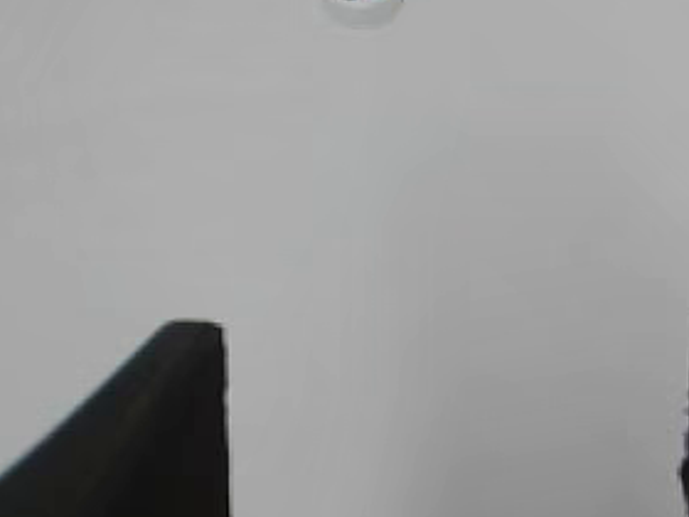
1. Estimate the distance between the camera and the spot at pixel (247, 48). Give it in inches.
approx. 18.3 inches
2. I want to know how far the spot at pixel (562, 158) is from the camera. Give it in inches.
approx. 16.7 inches
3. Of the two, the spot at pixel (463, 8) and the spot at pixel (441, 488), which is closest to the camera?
the spot at pixel (441, 488)
